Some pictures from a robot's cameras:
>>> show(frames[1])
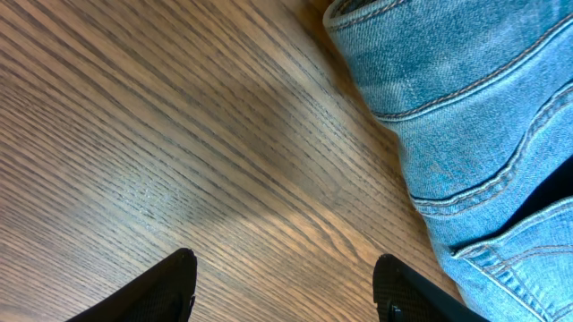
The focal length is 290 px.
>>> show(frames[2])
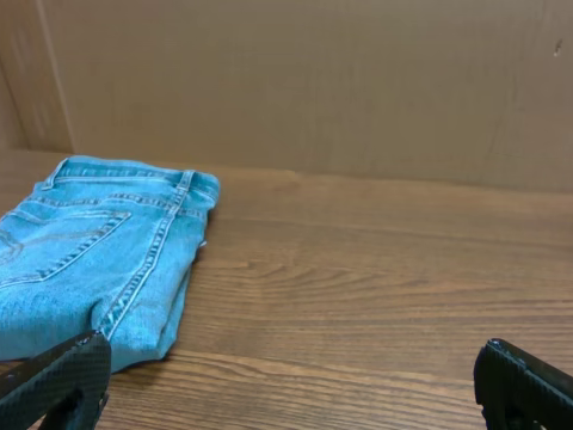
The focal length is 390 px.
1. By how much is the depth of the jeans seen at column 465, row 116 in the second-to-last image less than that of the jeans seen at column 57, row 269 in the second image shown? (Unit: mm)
208 mm
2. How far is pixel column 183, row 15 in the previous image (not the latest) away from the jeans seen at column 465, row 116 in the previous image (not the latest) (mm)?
117 mm
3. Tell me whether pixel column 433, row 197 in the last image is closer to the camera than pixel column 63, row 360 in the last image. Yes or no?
no
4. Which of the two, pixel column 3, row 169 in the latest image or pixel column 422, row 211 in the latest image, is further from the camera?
pixel column 3, row 169 in the latest image
